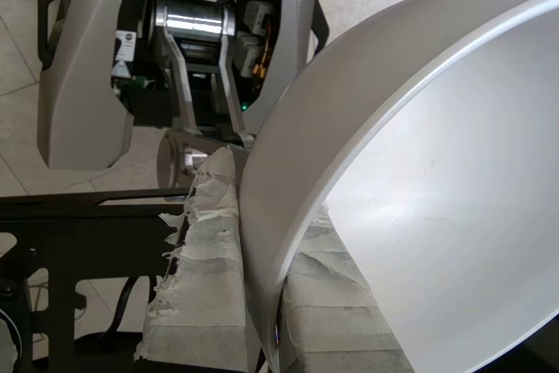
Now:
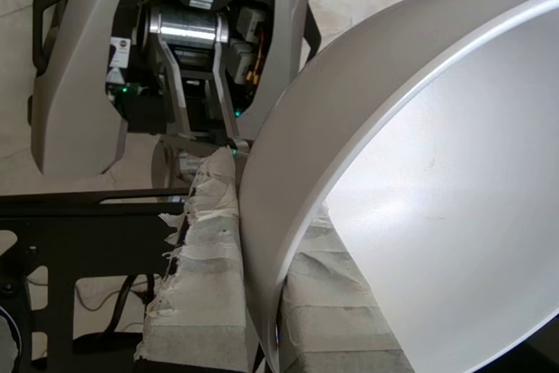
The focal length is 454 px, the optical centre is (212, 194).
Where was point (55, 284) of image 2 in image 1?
on the gripper
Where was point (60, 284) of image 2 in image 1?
on the gripper
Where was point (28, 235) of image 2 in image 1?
on the gripper
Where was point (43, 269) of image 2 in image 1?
on the gripper
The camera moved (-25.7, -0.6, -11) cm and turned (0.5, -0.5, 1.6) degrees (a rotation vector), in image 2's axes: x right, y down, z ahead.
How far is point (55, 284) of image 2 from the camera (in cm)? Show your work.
In image 1: it moves with the camera, so can't triangulate
Depth by eye: about 27.4 cm
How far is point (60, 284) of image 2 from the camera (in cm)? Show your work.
In image 1: it moves with the camera, so can't triangulate
Depth by eye: about 27.5 cm
